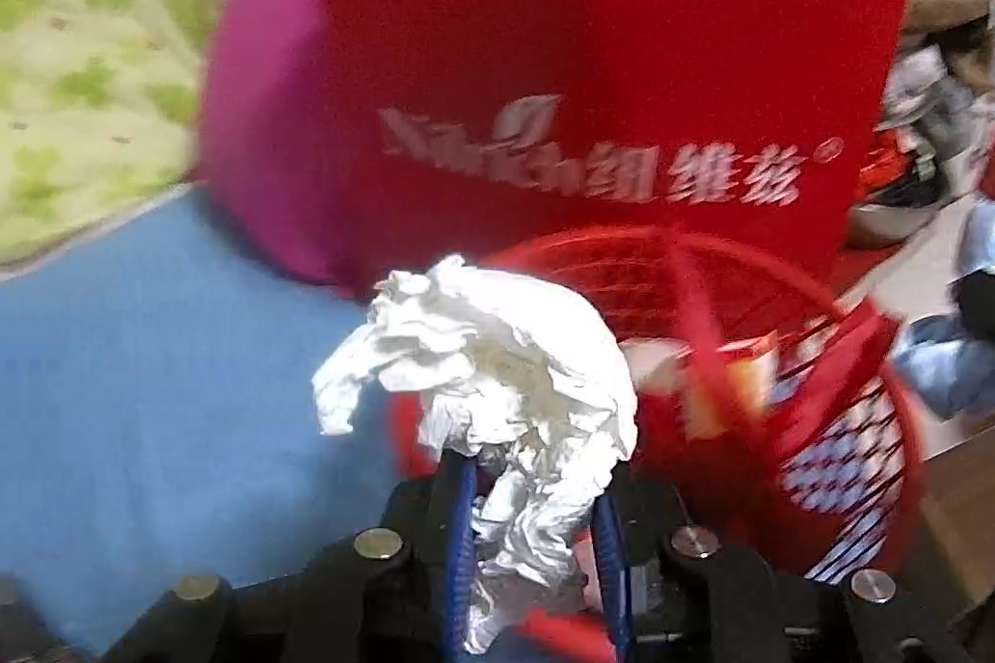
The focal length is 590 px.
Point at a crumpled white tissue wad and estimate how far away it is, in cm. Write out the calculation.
Location: (515, 387)
Endpoints: (394, 271), (572, 545)
Span in the image = √((572 - 394)² + (545 - 271)²) = 327 px
Actual span ≈ 5.7 cm
Depth = focal length × actual span / span in the image = 590 × 5.7 / 327 = 10.3 cm
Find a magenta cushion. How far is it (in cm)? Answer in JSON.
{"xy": [255, 139], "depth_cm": 47.0}
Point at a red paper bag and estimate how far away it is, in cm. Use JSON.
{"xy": [601, 81], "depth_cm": 28.0}
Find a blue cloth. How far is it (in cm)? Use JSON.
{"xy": [72, 438], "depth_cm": 36.3}
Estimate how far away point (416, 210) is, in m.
0.39
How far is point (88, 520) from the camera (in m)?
0.31
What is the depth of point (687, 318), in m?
0.28
